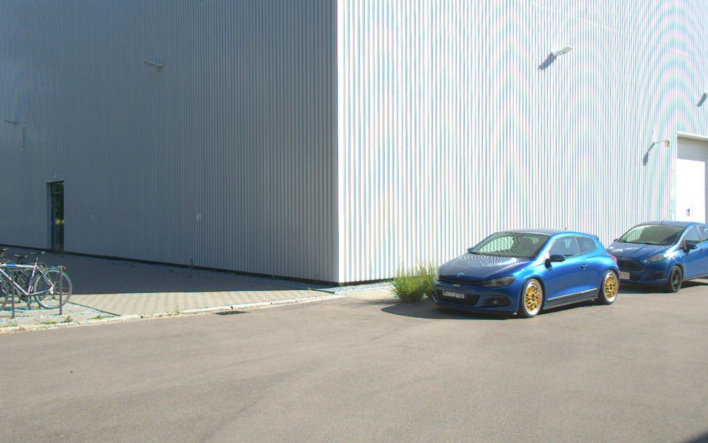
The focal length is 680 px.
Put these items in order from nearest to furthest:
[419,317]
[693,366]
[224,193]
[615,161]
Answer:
[693,366], [419,317], [224,193], [615,161]

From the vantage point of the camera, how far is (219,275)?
59.9 feet

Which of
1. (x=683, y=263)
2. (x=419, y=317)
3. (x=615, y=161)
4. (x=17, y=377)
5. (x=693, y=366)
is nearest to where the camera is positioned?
(x=17, y=377)

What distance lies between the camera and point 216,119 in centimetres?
1868

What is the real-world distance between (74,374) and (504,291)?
6.66m

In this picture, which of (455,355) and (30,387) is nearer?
(30,387)

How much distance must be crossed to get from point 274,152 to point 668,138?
1573 centimetres

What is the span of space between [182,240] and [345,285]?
752 centimetres

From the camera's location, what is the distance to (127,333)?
9597 millimetres

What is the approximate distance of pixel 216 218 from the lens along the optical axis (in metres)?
18.8

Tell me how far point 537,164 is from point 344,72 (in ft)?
24.2

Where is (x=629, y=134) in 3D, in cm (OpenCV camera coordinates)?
(924, -278, 2301)

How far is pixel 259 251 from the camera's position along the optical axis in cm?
1718

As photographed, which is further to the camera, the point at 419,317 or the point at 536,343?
the point at 419,317

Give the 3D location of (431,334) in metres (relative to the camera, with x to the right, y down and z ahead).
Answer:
(1.07, 1.50, 9.51)

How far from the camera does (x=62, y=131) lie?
28314 mm

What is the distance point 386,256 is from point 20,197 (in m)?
24.5

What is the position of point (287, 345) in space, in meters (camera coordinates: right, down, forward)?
(-0.83, 1.47, 8.44)

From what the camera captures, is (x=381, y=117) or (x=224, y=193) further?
(x=224, y=193)

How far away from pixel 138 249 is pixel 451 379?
59.1 feet

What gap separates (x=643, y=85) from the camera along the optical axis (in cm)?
2366

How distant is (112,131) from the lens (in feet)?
79.4

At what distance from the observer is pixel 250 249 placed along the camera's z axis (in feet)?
57.2
